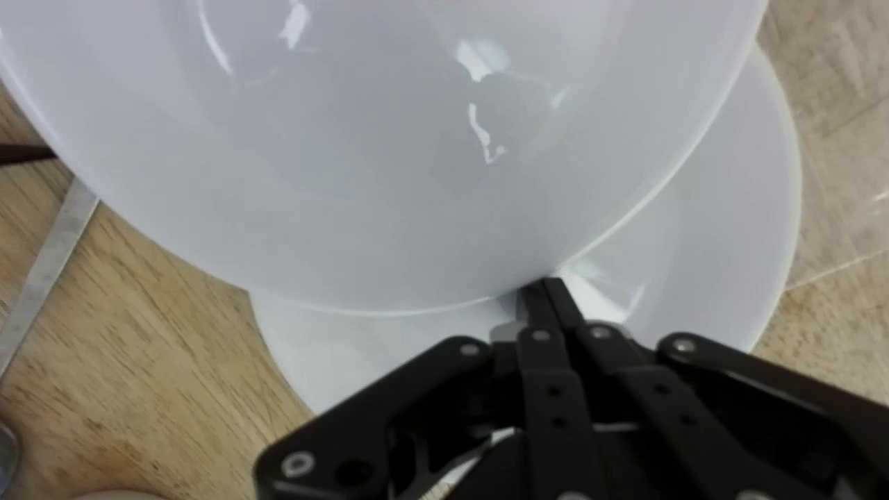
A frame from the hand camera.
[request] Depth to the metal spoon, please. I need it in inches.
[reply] 5.9in
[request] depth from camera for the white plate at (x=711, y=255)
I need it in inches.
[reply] 6.6in
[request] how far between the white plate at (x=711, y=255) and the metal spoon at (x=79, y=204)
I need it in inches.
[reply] 7.7in
